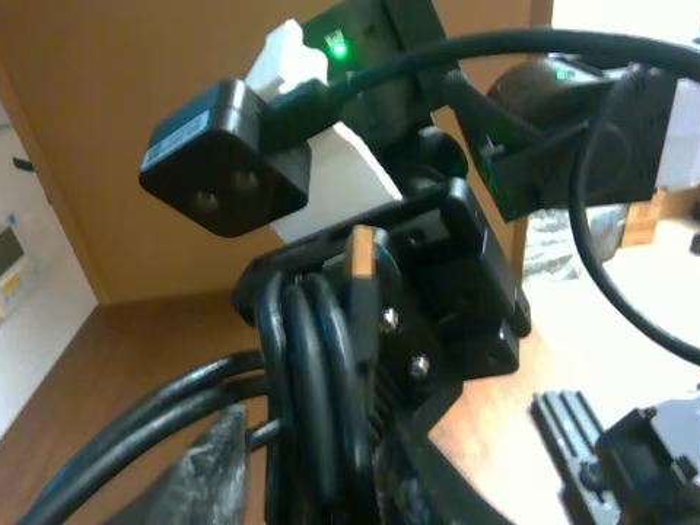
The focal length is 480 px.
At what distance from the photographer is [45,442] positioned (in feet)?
2.120

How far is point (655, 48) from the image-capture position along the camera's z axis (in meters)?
0.108

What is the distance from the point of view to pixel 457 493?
6.3 centimetres

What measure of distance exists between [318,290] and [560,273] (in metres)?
2.228

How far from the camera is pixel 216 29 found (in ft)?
2.341

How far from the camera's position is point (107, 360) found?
0.790m

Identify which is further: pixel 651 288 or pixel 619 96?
pixel 651 288

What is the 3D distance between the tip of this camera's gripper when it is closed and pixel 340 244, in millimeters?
79

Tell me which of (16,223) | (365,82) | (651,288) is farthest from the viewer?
(651,288)

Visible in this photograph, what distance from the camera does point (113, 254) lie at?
909 millimetres

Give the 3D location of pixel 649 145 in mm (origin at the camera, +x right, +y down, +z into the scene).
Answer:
(129, -51, 210)

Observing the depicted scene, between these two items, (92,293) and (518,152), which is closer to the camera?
(518,152)

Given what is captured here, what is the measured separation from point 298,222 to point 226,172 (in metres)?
0.045

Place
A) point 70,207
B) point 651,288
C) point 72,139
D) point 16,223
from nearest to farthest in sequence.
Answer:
1. point 16,223
2. point 72,139
3. point 70,207
4. point 651,288

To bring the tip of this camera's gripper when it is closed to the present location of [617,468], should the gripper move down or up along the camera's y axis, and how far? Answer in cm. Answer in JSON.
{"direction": "down", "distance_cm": 12.2}

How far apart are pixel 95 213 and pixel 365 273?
88.8 centimetres

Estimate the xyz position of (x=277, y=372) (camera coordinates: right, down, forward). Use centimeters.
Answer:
(-1.5, 2.3, 9.6)

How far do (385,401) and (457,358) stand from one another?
3.4 cm

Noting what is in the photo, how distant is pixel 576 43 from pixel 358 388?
9.7 cm

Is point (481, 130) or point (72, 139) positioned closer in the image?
point (481, 130)

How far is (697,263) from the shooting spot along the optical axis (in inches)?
84.62

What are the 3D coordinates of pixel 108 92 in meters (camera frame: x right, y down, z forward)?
(-0.400, -0.281, 0.758)

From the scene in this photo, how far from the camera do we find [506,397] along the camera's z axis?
62.4 centimetres

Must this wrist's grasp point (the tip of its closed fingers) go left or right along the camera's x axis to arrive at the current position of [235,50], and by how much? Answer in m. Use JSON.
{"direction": "left", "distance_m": 0.172}

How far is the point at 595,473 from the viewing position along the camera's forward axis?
1.601 ft

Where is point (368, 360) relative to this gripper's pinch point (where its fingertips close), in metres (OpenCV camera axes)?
(0.010, -0.012, 0.013)

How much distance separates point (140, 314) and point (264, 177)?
86.1 cm
